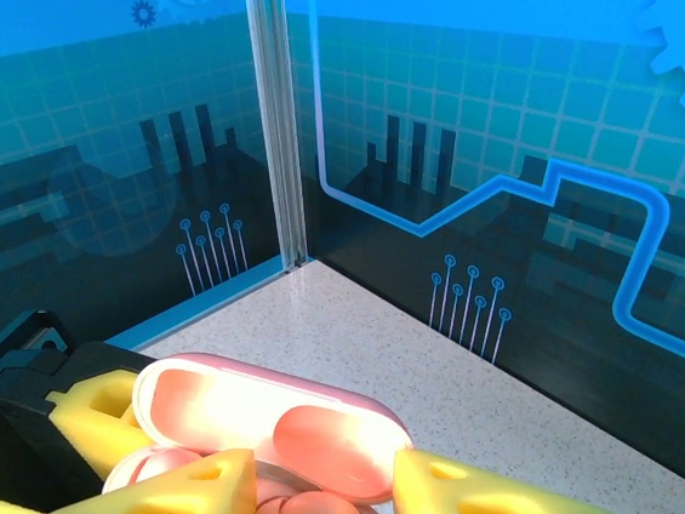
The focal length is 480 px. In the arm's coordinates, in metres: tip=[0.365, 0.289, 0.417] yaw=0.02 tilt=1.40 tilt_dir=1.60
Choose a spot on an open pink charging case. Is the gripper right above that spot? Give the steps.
Open pink charging case: at (267, 418)
Spot straight below the gripper: (324, 474)
Gap right in the image ≈ -0.011 m
Gap up in the image ≈ 0.009 m
Image right, in the arm's axes = (cos(yaw), sin(yaw)) = (cos(0.02), sin(0.02)) = (1.000, 0.020)
Image up, in the arm's axes = (-sin(yaw), cos(yaw)) = (-0.020, 1.000)
Move = gap right × image right + gap up × image up = -0.011 × (1.000, 0.020) + 0.009 × (-0.020, 1.000) = (-0.011, 0.009) m
Target = tip + move = (0.365, 0.289) + (-0.011, 0.009) = (0.354, 0.298) m
Length of the move = √((-0.011)² + 0.009²) = 0.014 m
Lined up (within 0.02 m)? 0.014 < 0.02, so yes
